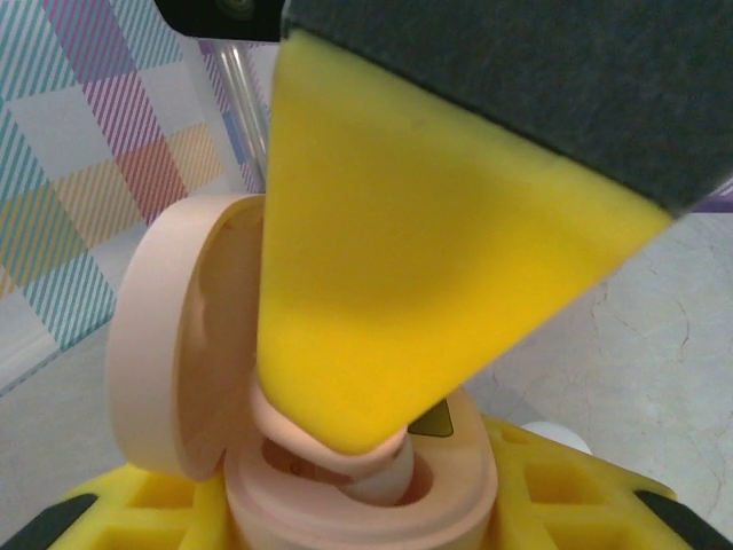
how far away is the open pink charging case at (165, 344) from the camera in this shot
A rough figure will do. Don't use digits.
Five centimetres.

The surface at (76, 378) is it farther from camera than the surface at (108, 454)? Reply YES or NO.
YES.

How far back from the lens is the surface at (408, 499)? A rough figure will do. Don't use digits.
Six centimetres.

